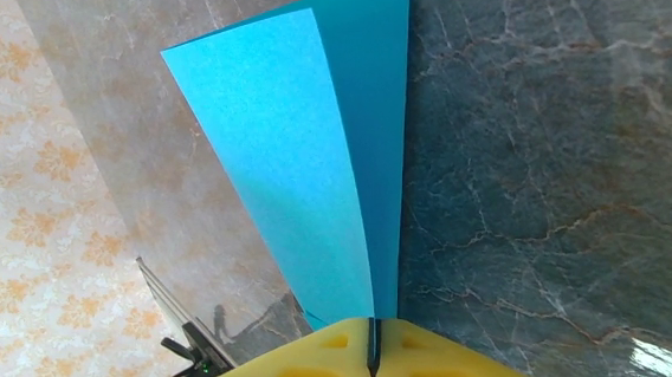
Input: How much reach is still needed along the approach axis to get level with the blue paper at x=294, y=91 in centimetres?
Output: About 2.8 centimeters, forward only.
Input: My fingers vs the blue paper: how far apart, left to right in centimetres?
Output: 1.9 centimeters left to line up with the blue paper.
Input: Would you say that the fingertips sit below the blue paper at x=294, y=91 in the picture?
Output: Yes.
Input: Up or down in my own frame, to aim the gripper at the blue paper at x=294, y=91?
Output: To aim directly at the blue paper at x=294, y=91, the end effector must shift, in its own frame, up.
